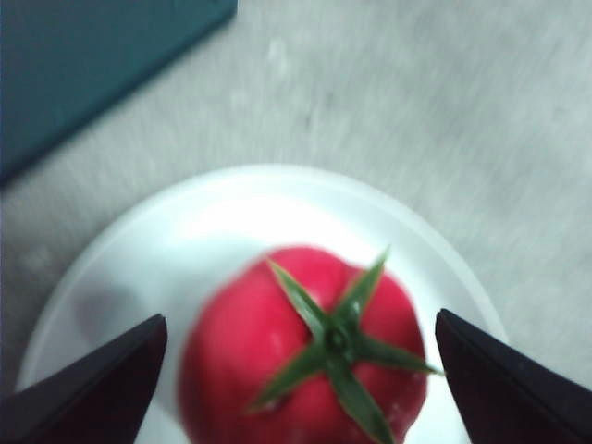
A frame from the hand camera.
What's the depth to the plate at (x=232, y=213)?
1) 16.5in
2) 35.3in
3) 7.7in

3

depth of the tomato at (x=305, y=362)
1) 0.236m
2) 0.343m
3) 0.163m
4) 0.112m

4

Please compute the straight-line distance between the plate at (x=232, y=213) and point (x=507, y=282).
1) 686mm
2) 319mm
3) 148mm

3

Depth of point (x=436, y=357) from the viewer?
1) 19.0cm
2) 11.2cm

1

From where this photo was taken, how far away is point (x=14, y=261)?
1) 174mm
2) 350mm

1

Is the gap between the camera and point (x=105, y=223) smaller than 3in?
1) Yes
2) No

2

